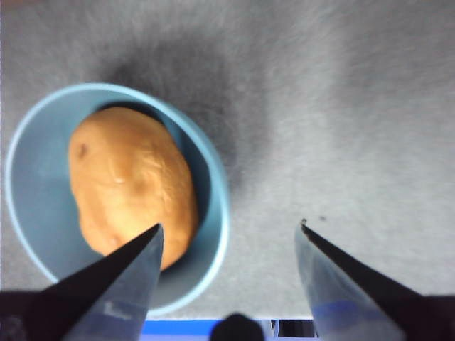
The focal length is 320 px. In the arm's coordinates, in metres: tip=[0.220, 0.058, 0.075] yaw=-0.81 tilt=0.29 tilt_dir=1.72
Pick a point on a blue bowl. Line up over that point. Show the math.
Blue bowl: pixel (41, 204)
Where the gripper would land: (260, 187)
Gap right in the image: about -0.118 m
Gap up in the image: about -0.006 m
Image right, in the arm's axes = (cos(yaw), sin(yaw)) = (cos(-0.81), sin(-0.81)) = (0.689, -0.724)
Image up, in the arm's axes = (-sin(yaw), cos(yaw)) = (0.724, 0.689)
Move = gap right * image right + gap up * image up = -0.118 * (0.689, -0.724) + (-0.006) * (0.724, 0.689) = (-0.086, 0.081) m
New position = tip + move = (0.220, 0.058) + (-0.086, 0.081) = (0.134, 0.139) m
Length of the move = sqrt((-0.086)^2 + 0.081^2) = 0.118 m
Lined up already (within 0.02 m)? 0.118 >= 0.02, so no
